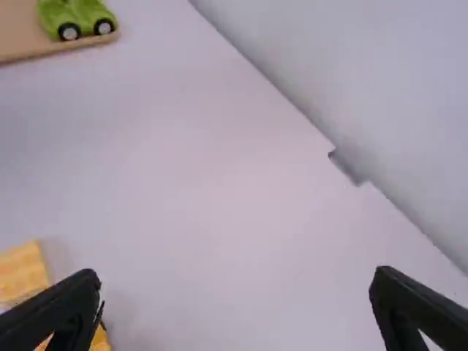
L/R of the small block at column 22, row 271 w.r.t. gripper:
left
the small block at column 22, row 271 distance along gripper axis:
102 mm
